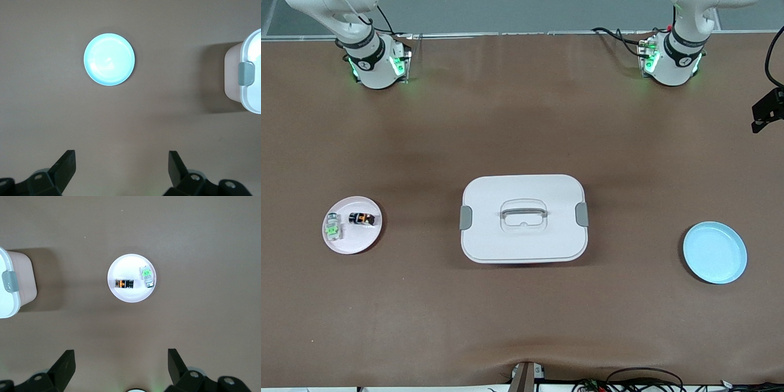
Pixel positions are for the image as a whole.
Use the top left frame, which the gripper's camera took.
How far left or right of the fingertips is the white lidded box at (251, 78)?
A: left by 34.0 cm
B: right by 34.0 cm
Answer:
B
Estimate depth: the white lidded box at (251, 78).
A: 103.6 cm
B: 43.2 cm
C: 66.9 cm
Answer:
B
How much do I need to move up or down, in my own frame, to center the gripper on the white lidded box at (251, 78)?
A: down by 9.8 cm
B: up by 9.8 cm
Answer:
B
